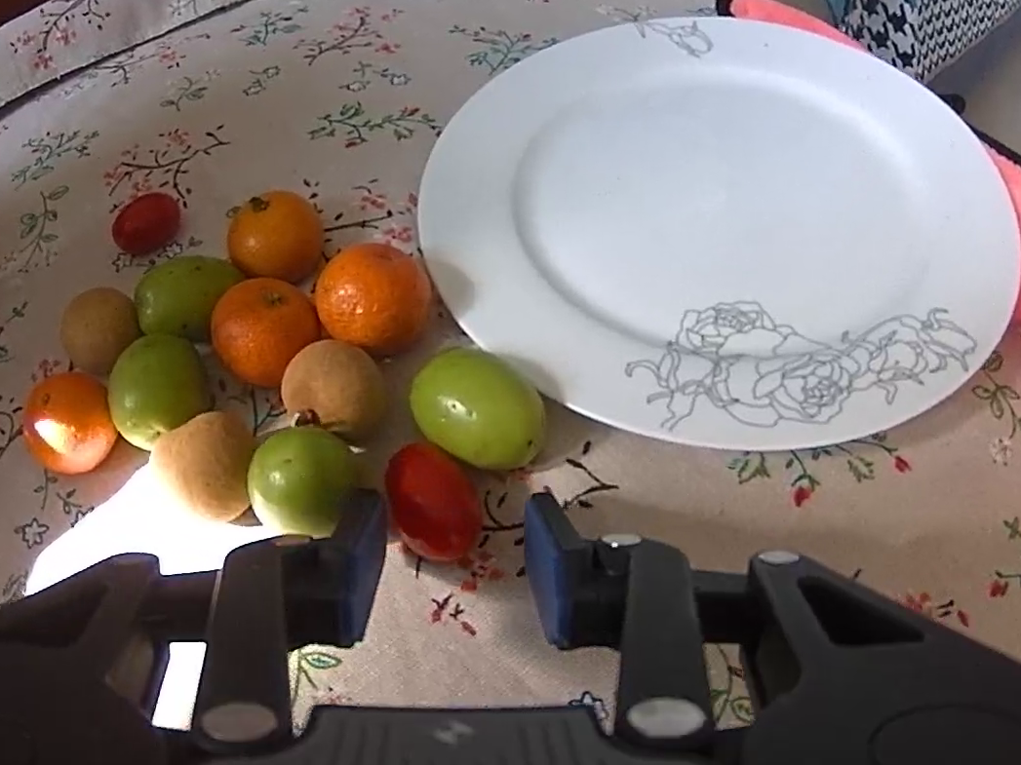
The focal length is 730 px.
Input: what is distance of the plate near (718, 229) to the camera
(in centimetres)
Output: 22 cm
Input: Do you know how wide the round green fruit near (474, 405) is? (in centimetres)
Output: 4 cm
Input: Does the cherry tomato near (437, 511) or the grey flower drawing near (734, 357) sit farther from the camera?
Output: the grey flower drawing
